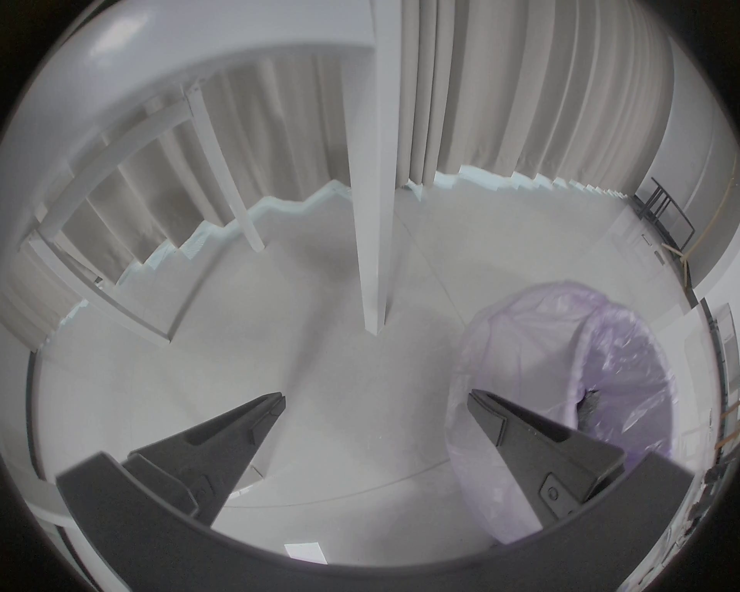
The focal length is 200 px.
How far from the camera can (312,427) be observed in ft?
0.89

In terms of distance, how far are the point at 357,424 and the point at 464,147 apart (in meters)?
0.83

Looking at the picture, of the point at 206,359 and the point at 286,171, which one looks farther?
the point at 286,171

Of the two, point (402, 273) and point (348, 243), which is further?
point (348, 243)

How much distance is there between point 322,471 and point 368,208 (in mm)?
349

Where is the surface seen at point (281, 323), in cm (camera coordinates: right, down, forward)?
(-17.2, 5.0, 36.4)

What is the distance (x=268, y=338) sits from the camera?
1.144 ft

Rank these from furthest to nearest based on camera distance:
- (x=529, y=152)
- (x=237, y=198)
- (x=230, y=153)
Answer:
(x=529, y=152) > (x=230, y=153) > (x=237, y=198)

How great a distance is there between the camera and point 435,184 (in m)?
0.63

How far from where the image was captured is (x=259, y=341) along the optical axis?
13.59 inches

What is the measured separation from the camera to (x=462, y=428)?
10.32 inches

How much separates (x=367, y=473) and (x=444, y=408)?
15.6 cm

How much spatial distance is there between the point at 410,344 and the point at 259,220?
21.93 inches

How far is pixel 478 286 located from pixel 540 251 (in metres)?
0.29

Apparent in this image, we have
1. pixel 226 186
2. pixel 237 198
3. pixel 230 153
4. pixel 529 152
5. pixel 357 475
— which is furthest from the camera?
pixel 529 152

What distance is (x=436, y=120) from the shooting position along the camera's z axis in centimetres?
40.5

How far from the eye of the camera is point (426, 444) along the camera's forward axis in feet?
0.84

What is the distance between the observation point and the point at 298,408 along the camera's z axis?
286mm

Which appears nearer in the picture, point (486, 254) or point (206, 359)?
point (206, 359)

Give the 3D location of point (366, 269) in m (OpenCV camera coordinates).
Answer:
(-0.004, -0.030, 0.205)

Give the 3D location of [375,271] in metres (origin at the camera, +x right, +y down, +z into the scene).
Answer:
(0.005, -0.027, 0.201)

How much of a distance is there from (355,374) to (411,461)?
0.16m

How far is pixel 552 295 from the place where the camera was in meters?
0.38
